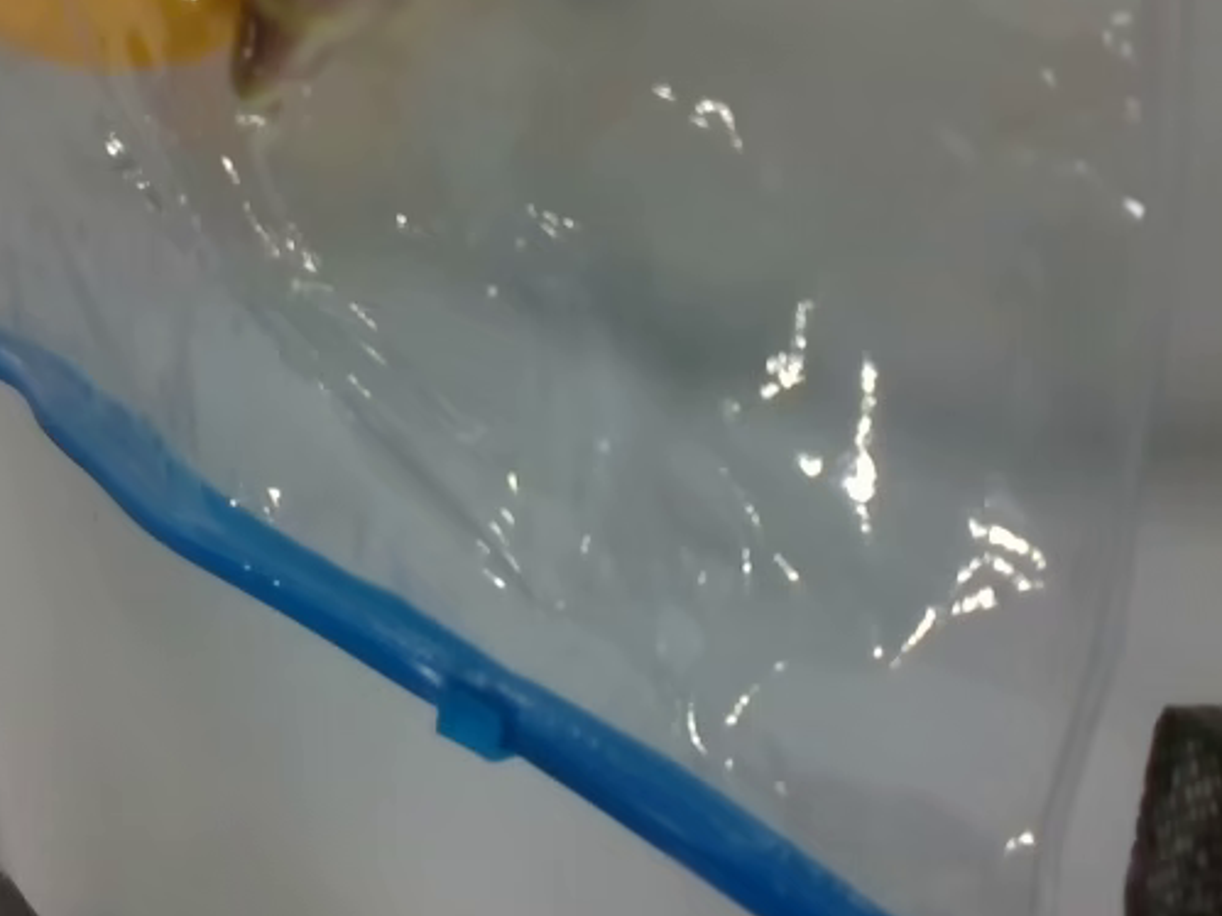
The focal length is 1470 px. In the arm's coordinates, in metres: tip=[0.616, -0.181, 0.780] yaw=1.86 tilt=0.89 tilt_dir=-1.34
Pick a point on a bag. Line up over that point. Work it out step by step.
Bag: pixel (711, 331)
Where the gripper would land: (1075, 571)
Offset right in the image ≈ -0.056 m
Offset up in the image ≈ 0.015 m
Image right, in the arm's axes = (cos(yaw), sin(yaw)) = (cos(1.86), sin(1.86)) = (-0.285, 0.958)
Image up, in the arm's axes = (-sin(yaw), cos(yaw)) = (-0.958, -0.285)
Move = offset right · image right + offset up · image up = -0.056 · (-0.285, 0.958) + 0.015 · (-0.958, -0.285) = (0.002, -0.058) m
New position = tip + move = (0.616, -0.181) + (0.002, -0.058) = (0.618, -0.239) m
Length of the move = √(0.002² + (-0.058)²) = 0.058 m
Lined up before moving (within 0.02 m)? 0.058 ≥ 0.02, so no
